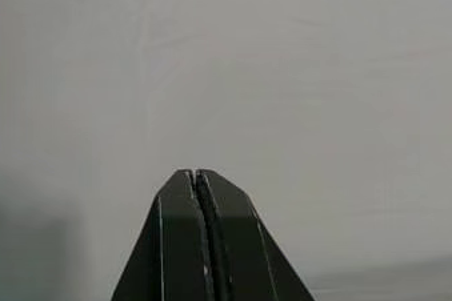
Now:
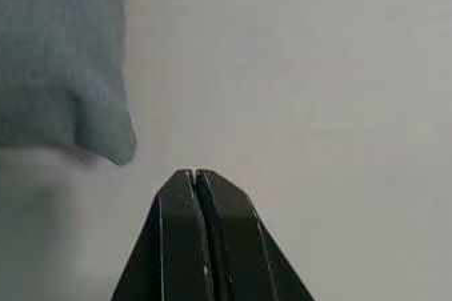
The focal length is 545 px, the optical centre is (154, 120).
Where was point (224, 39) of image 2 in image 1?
out of view
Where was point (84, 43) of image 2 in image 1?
out of view
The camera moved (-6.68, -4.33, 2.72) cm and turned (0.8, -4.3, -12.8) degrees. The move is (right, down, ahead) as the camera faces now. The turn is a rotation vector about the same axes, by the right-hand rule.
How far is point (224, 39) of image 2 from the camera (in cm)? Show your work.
Match in image 1: out of view, so can't triangulate
Estimated depth ≈ 34.2 cm
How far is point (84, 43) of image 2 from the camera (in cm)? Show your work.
Match in image 1: out of view, so can't triangulate
Estimated depth ≈ 24.9 cm
